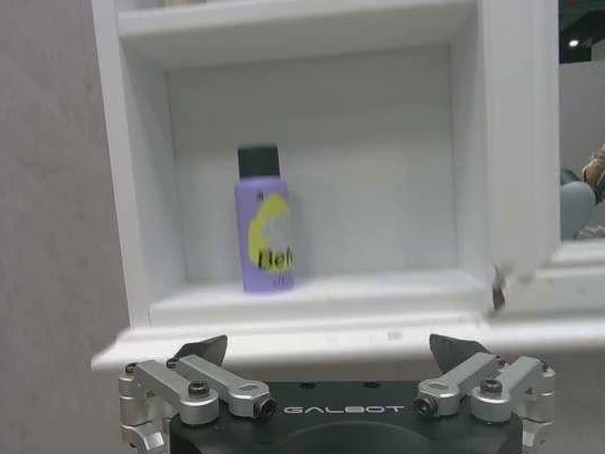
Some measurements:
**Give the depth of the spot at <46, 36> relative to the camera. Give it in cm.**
43 centimeters

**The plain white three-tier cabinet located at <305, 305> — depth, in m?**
0.33 meters

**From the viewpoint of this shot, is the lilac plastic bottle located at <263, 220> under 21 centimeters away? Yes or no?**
No

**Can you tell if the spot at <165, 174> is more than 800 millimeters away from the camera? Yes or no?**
No

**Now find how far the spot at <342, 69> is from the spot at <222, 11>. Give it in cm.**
13 centimeters

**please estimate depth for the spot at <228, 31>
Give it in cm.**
34 centimeters

